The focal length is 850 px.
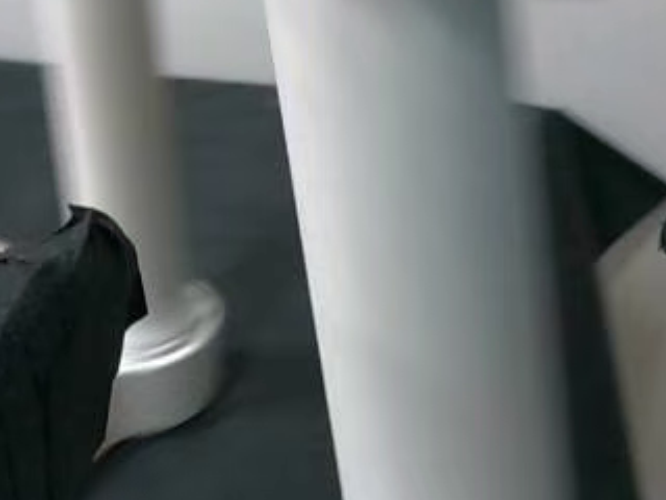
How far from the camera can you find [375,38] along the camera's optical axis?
161 mm

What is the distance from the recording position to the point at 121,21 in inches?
10.25

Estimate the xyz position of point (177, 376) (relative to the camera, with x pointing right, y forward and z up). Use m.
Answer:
(-0.057, 0.324, -0.046)

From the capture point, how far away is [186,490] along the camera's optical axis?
1.005 ft

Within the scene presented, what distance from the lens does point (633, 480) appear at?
292 millimetres

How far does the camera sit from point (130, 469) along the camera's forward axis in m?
0.315

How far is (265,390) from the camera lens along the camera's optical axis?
34.4 centimetres

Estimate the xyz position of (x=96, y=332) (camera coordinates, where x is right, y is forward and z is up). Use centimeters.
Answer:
(-2.5, 9.2, -0.8)

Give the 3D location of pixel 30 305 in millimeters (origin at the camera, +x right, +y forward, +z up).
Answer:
(-27, 77, -5)

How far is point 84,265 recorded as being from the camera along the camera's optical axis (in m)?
0.088

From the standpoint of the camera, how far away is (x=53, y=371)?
80 mm

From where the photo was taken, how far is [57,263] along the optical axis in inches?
3.32
